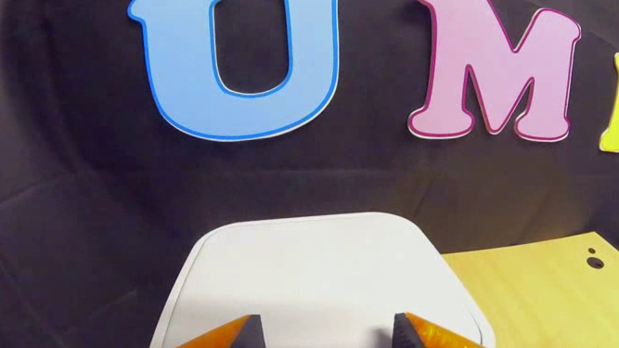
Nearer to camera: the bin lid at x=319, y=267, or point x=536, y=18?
The bin lid at x=319, y=267 sits closer.

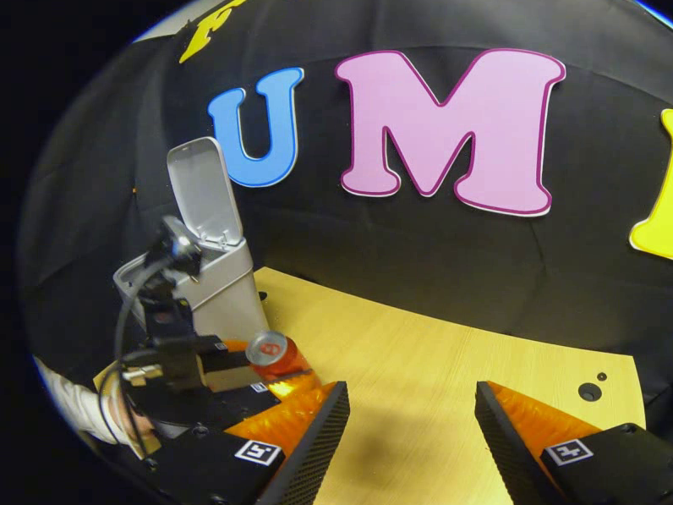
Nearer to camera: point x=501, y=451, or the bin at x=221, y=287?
Point x=501, y=451 sits closer.

